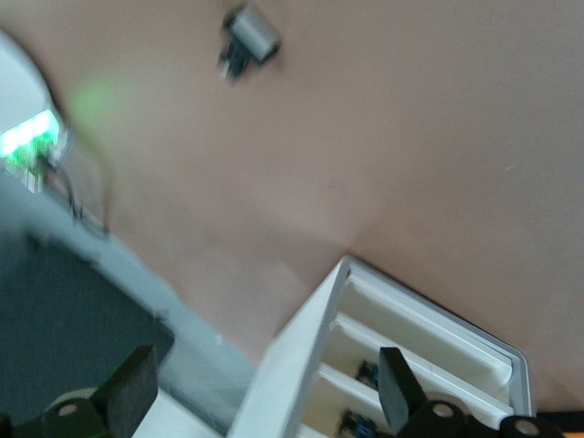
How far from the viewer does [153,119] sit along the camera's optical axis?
1.605 feet

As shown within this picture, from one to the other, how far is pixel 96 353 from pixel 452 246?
8.753ft

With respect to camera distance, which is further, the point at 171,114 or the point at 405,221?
the point at 171,114

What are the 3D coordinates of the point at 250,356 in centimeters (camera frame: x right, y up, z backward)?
(-9.5, -31.2, -85.0)

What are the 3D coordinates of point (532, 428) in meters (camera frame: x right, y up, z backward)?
(0.060, -0.052, -0.093)

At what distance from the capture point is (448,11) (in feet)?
0.957

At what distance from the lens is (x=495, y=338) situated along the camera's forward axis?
0.504m

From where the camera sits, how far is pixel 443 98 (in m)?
0.334

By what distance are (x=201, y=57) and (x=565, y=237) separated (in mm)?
417

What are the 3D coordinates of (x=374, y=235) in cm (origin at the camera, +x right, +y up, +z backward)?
(10.3, -2.1, -47.1)

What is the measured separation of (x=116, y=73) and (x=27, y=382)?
243.8 cm

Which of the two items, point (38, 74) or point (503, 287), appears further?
point (38, 74)

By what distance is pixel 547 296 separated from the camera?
42.9 centimetres

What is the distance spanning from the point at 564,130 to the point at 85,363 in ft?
9.211

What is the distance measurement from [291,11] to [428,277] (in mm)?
346

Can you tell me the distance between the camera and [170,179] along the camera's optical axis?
21.83 inches

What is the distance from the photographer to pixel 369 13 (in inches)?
12.36

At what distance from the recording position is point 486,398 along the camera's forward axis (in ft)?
1.486

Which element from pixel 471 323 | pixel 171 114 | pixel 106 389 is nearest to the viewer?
pixel 106 389

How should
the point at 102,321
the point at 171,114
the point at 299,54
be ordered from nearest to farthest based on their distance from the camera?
the point at 299,54 < the point at 171,114 < the point at 102,321

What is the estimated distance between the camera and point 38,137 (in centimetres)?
55.5

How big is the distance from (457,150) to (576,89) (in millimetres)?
99

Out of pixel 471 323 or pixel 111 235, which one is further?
pixel 111 235
